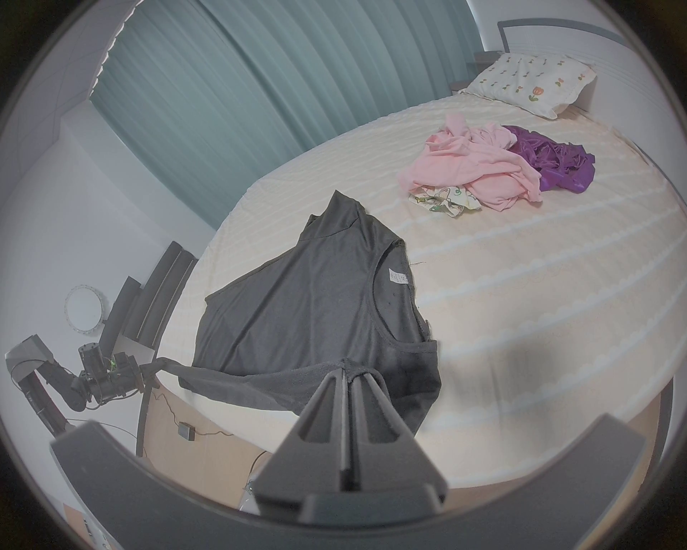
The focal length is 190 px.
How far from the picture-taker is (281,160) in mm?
1481

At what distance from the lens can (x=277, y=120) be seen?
116.6 cm

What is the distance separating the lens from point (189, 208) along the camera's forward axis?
6.161ft

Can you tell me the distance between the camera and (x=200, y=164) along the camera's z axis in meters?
1.45

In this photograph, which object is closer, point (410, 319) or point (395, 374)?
point (395, 374)

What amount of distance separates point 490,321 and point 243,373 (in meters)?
0.41

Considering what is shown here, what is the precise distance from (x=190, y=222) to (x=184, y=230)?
0.493 feet

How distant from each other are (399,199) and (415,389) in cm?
35.6

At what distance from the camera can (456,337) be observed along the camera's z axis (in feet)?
0.65

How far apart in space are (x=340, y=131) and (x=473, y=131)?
4.351 feet

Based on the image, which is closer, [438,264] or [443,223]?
[438,264]

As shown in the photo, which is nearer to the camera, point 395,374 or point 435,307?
point 395,374

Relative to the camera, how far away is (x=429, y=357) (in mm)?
191

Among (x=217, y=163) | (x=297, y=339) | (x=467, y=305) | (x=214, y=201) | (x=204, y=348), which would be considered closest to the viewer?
(x=467, y=305)

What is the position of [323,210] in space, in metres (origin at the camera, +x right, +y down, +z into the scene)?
(-0.055, -0.183, 0.505)

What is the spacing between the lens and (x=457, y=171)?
0.889 ft

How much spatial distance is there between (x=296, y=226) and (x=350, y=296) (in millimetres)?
323

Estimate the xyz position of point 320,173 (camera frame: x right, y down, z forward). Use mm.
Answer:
(-95, -425, 713)

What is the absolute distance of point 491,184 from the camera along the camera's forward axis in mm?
245

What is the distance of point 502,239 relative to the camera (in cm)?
22.8

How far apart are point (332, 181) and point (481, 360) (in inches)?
25.06

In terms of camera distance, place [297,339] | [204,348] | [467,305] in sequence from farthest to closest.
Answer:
1. [204,348]
2. [297,339]
3. [467,305]

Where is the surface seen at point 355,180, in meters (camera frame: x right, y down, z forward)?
(0.037, -0.289, 0.529)
